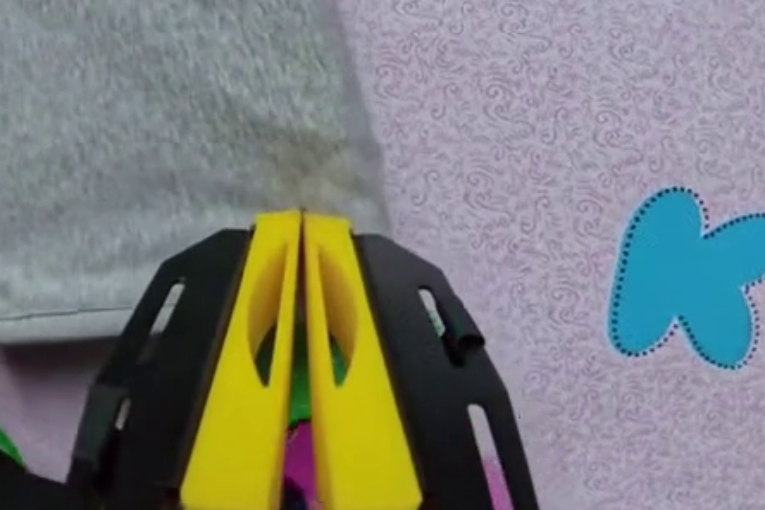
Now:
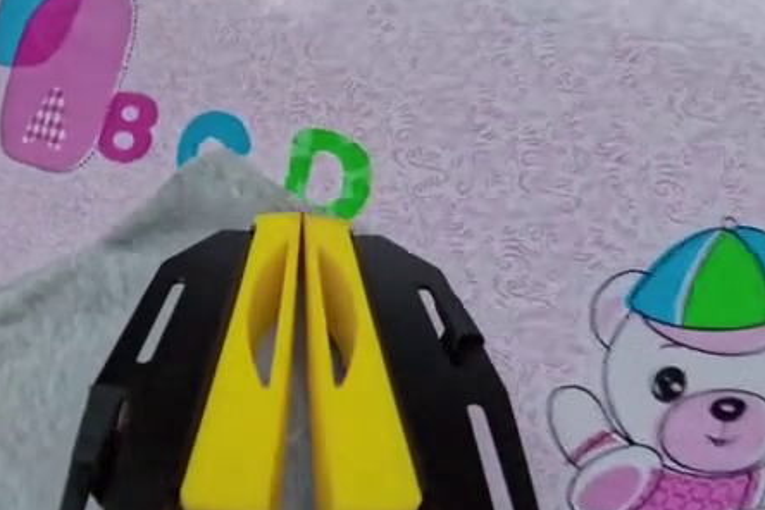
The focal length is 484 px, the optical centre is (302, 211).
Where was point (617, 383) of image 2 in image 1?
out of view
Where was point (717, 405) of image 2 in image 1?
out of view
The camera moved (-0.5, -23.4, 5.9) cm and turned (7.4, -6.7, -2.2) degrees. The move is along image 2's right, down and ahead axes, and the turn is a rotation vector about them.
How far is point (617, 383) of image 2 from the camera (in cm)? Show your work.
In image 1: out of view, so can't triangulate
Depth by eye ~ 13.5 cm
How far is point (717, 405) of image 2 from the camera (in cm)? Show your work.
In image 1: out of view, so can't triangulate
Depth by eye ~ 11.8 cm
